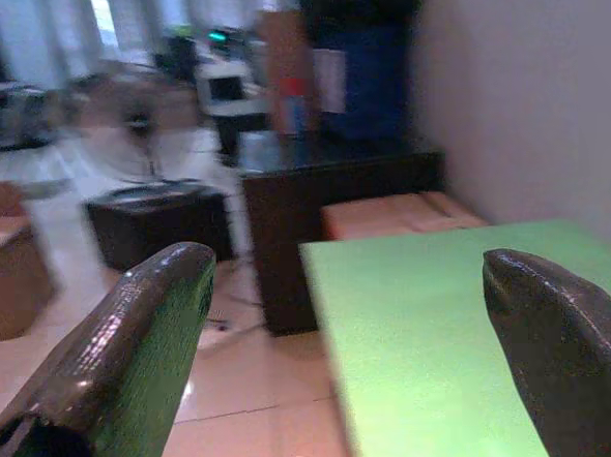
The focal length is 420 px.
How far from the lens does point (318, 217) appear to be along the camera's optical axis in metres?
0.987

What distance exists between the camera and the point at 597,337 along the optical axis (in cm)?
6.5

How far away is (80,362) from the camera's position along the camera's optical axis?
0.061m

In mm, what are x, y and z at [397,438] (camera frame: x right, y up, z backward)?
(72, -166, -327)

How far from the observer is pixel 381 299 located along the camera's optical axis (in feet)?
1.577

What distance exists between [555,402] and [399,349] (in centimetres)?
35.2

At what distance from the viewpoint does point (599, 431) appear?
0.210 feet

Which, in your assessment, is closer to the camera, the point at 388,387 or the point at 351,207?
the point at 388,387

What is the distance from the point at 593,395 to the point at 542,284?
21 mm

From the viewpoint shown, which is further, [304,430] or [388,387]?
[304,430]

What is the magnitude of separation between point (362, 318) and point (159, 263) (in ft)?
1.286

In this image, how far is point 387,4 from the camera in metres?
0.965

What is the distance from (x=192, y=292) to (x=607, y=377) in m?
0.073

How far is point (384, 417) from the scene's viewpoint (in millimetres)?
345

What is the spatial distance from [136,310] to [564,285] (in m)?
0.076

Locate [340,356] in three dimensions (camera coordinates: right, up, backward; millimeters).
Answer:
(34, -124, -407)

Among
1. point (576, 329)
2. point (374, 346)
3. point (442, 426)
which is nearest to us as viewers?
point (576, 329)

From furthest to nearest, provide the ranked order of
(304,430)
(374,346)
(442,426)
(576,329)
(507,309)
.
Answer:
(304,430), (374,346), (442,426), (507,309), (576,329)

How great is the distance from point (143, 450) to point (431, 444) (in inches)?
12.16

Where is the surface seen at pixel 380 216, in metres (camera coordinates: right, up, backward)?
(0.155, 0.024, -0.867)

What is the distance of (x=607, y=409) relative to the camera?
0.062 meters

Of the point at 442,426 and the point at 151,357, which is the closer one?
the point at 151,357

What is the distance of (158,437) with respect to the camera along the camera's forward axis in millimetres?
77
